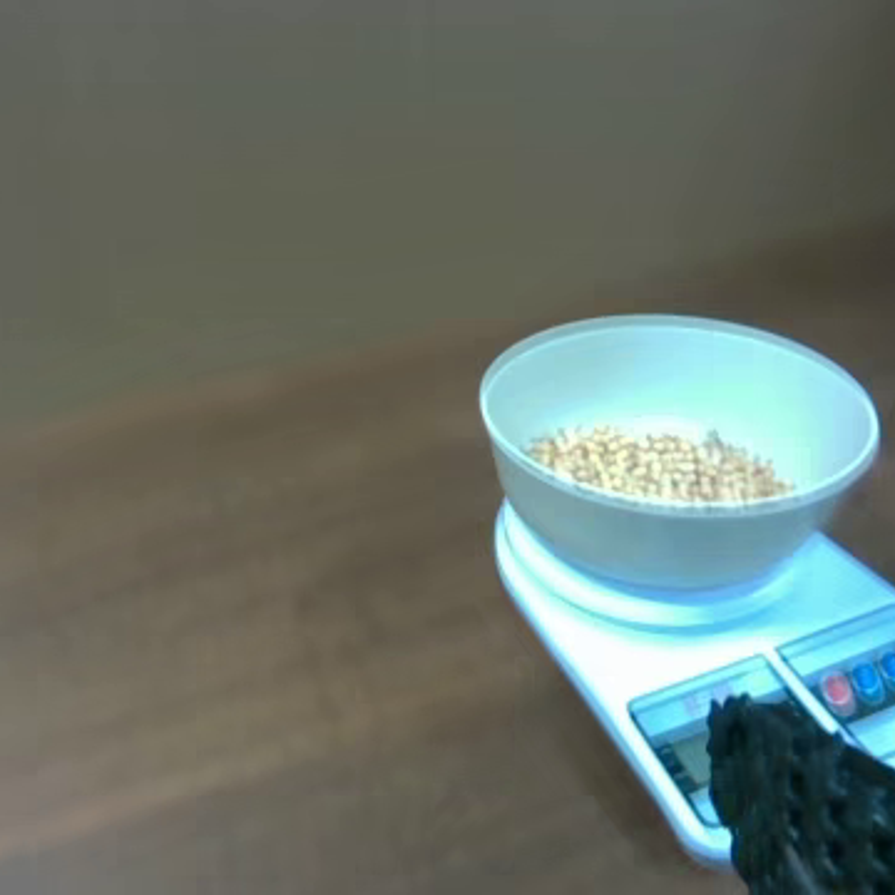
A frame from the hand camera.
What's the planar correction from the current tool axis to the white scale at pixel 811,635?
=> Right: 19.5 centimetres; down: 15.1 centimetres.
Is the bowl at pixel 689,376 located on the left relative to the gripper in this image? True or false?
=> False.
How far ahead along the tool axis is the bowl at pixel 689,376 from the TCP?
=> 33.1 centimetres.
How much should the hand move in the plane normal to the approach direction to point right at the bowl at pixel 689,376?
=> Right: 17.7 centimetres; down: 8.1 centimetres.
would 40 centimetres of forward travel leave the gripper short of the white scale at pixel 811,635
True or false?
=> False.
